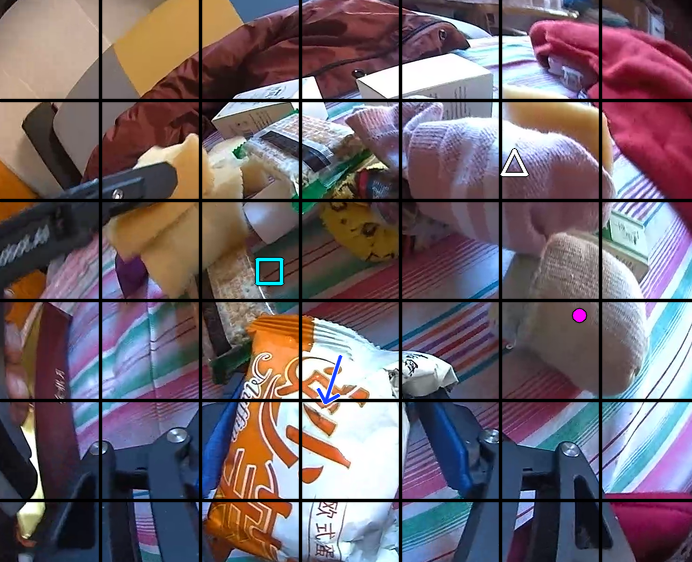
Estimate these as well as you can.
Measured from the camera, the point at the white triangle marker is eight centimetres away.
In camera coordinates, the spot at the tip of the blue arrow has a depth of eight centimetres.
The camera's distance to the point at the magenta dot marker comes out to eight centimetres.
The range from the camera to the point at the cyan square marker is eighteen centimetres.
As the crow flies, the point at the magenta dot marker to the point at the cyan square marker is sixteen centimetres.
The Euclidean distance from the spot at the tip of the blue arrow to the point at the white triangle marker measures ten centimetres.
